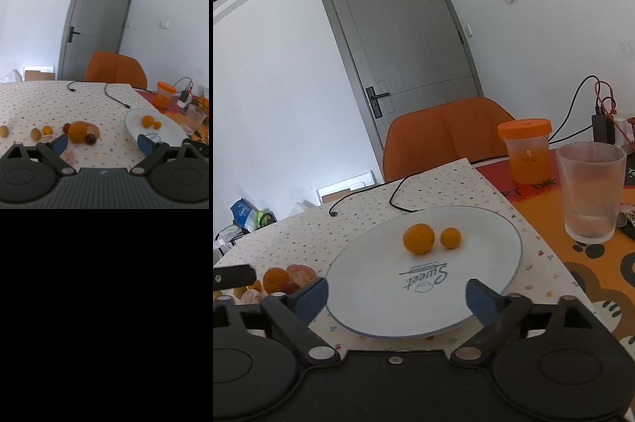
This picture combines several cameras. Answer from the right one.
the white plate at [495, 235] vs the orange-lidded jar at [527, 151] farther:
orange-lidded jar
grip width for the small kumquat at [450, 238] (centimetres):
2.6
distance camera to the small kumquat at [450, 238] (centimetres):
29.2
